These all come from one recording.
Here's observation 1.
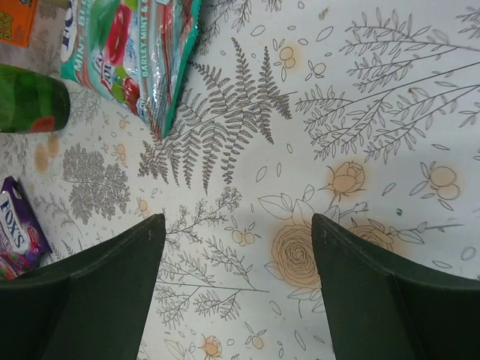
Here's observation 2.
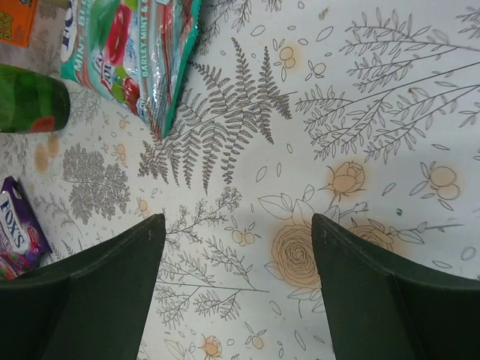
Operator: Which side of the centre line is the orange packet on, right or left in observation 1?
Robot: Left.
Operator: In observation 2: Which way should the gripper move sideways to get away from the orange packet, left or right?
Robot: Right.
